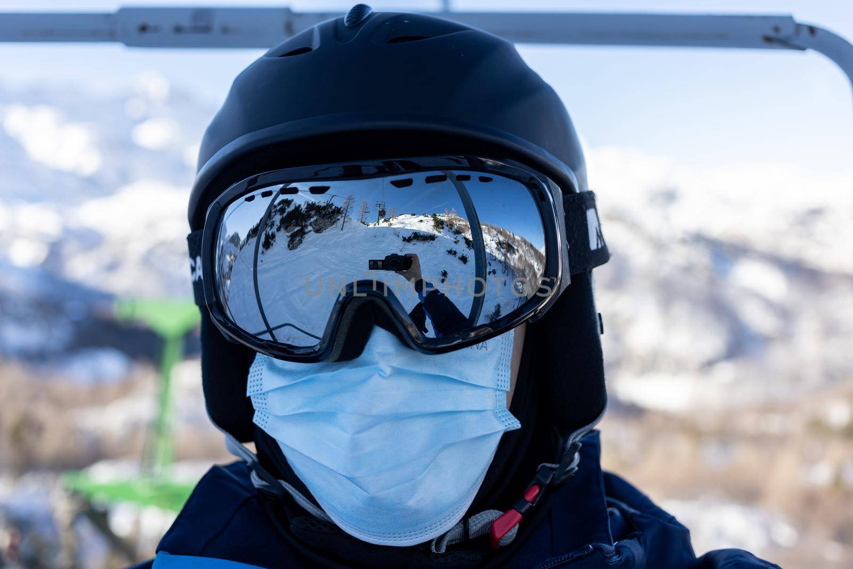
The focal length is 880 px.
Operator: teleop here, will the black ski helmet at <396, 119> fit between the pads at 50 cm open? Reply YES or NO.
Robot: YES.
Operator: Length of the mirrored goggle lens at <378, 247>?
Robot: 17.2 cm.
